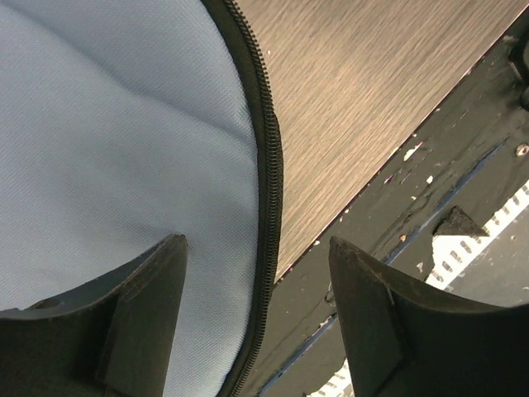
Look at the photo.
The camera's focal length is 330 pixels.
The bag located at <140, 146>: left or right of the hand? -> left
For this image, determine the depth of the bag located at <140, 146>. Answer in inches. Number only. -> 5.4
